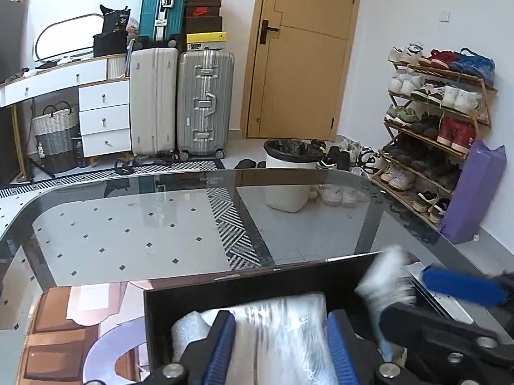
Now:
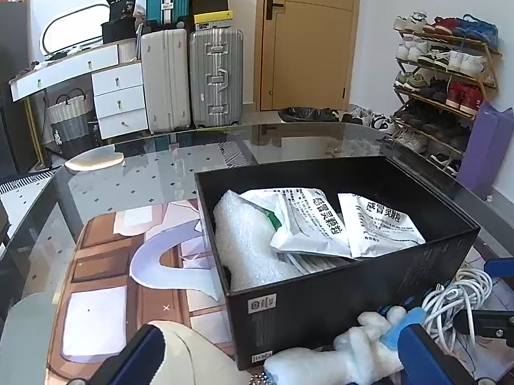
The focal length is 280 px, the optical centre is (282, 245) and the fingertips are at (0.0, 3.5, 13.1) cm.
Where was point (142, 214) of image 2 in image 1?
[98, 295]
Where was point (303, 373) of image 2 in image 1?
out of view
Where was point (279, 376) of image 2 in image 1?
out of view
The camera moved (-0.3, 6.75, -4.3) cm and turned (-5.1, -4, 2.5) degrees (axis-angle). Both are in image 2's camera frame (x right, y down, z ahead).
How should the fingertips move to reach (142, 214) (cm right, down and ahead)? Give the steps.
Same point in image 1: (98, 295)
Lens distortion: too large to triangulate
Depth ≈ 27.4 cm
Right of the camera ≈ -15.1 cm
Down from the camera ≈ -3.3 cm
Offset = (right, down, depth) - fingertips = (-15.1, -3.3, 27.4) - (0.0, 3.5, 13.1) = (-15.1, -6.8, 14.3) cm
Between the fingers? no
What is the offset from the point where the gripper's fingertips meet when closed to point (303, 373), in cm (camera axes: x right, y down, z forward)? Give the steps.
Same point in image 1: out of view, so can't triangulate
Depth ≈ 13.8 cm
Right of the camera ≈ 1.1 cm
Down from the camera ≈ 6.9 cm
Offset = (right, down, depth) - fingertips = (1.1, 6.9, 13.8) - (0.0, 3.5, 13.1) = (1.1, 3.4, 0.7) cm
Between the fingers? no
